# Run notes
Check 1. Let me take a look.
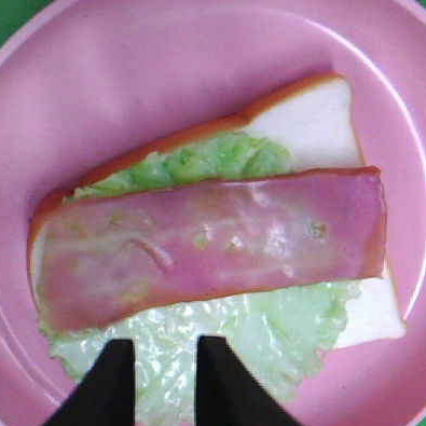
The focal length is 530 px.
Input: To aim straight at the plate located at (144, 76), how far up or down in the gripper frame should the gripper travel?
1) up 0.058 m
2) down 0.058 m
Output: 1) up 0.058 m
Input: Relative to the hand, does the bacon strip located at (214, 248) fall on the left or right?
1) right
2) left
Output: 1) right
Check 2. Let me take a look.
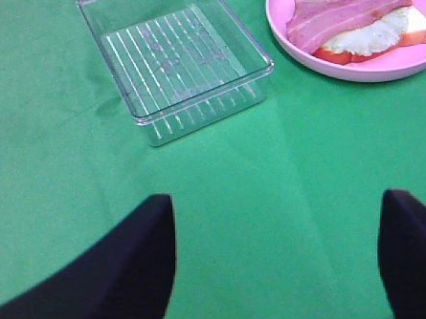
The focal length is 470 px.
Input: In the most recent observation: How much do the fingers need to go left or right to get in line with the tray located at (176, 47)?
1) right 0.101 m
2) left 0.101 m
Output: 2) left 0.101 m
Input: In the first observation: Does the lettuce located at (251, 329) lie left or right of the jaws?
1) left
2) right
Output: 2) right
